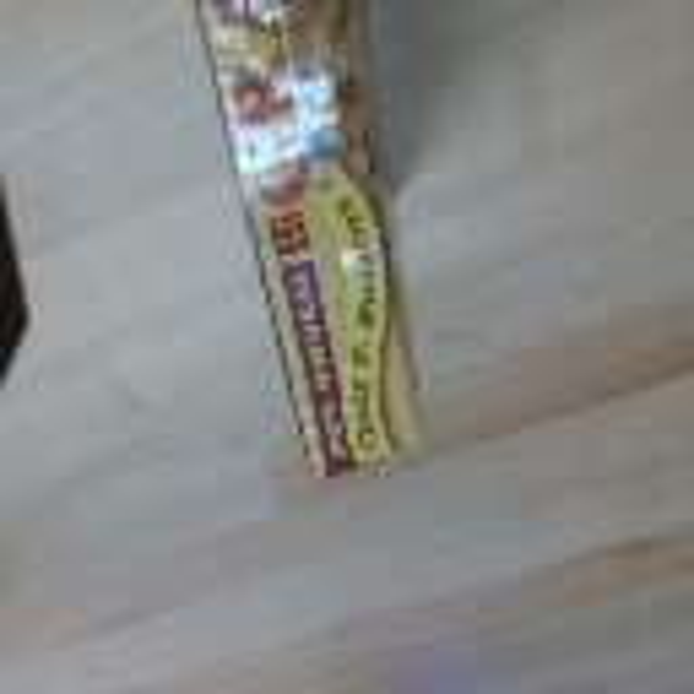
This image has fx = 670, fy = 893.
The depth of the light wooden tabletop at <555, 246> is 316 millimetres.
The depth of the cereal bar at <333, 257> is 178 millimetres.
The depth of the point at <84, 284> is 324 millimetres.
